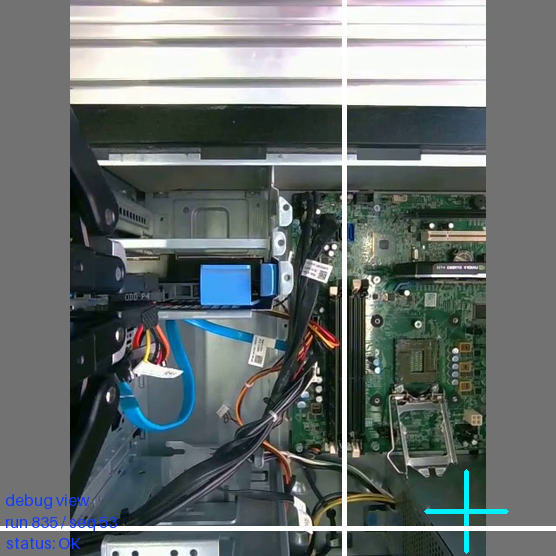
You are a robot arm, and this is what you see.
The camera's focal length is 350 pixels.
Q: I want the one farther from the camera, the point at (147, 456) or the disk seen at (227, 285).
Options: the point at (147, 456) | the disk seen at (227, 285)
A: the point at (147, 456)
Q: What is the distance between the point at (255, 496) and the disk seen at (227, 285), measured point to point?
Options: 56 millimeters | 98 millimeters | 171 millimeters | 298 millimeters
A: 171 millimeters
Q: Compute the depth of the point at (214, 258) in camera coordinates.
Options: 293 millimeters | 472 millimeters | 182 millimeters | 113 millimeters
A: 182 millimeters
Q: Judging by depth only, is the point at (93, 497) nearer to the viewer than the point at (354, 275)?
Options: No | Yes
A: Yes
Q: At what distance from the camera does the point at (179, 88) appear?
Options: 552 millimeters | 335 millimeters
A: 335 millimeters
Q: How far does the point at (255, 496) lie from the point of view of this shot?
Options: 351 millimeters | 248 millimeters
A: 248 millimeters
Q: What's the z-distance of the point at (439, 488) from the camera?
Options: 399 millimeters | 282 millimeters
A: 282 millimeters
